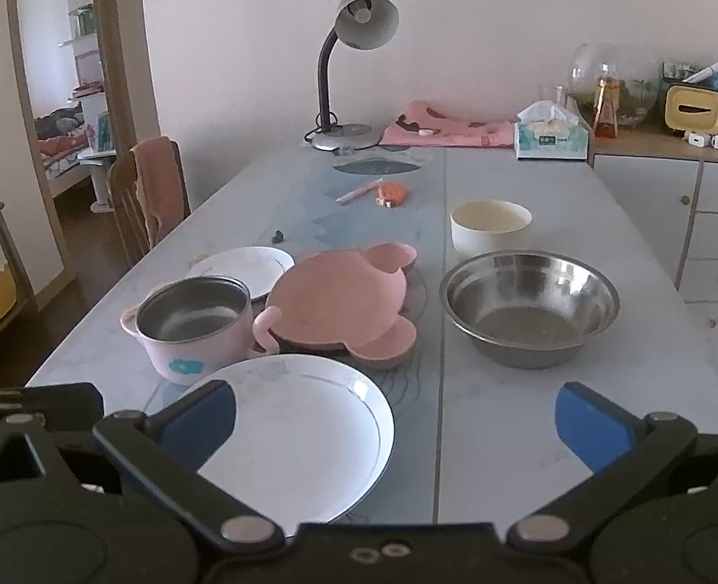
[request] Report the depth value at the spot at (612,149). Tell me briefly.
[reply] Around 99.9cm.
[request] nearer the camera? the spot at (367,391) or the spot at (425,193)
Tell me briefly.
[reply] The spot at (367,391) is closer.
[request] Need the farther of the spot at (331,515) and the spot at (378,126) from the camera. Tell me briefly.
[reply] Looks like the spot at (378,126).
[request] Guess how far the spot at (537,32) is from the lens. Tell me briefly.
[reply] It's 116.7cm away.
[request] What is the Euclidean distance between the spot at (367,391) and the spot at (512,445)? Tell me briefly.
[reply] 13.0cm
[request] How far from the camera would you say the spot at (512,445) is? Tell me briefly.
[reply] Approximately 38.7cm.
